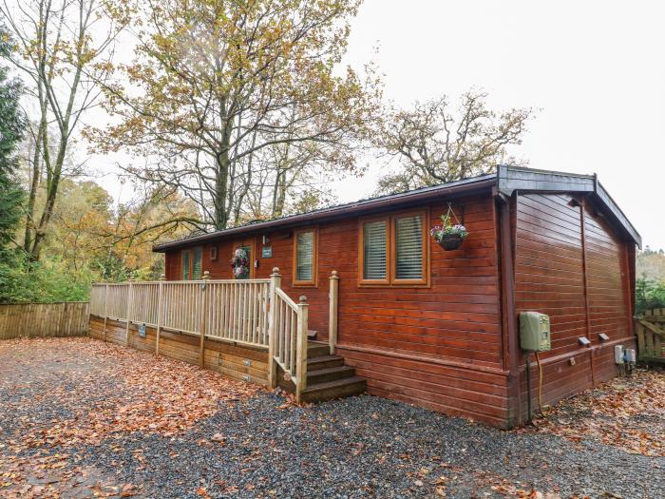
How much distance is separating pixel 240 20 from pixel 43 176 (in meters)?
14.8

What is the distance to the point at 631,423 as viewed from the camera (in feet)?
16.0

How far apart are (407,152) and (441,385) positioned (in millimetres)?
13799

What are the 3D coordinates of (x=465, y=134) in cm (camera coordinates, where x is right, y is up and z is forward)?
(593, 511, 1675)

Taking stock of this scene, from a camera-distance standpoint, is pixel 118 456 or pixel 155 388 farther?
pixel 155 388

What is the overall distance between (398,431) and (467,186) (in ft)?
9.94

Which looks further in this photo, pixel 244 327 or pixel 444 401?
pixel 244 327

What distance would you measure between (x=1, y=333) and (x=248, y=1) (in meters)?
12.4

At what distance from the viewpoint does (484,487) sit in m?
3.15

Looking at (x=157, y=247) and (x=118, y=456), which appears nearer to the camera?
(x=118, y=456)

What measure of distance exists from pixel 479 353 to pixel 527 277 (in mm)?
1278

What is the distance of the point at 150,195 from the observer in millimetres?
14062

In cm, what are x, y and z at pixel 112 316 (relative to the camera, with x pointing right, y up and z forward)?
(-621, -190, 1065)

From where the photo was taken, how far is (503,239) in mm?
4715

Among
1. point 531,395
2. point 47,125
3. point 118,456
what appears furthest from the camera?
point 47,125

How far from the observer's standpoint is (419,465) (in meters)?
3.50

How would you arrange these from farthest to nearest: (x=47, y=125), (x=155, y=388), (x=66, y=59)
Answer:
1. (x=47, y=125)
2. (x=66, y=59)
3. (x=155, y=388)

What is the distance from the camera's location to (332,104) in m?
13.3

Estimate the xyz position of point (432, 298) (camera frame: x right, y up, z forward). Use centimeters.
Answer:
(139, -69, 524)

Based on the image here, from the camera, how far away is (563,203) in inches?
254

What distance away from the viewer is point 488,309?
4656 millimetres

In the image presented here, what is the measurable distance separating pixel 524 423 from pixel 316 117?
11858 millimetres

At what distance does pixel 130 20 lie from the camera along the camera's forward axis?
1169 cm
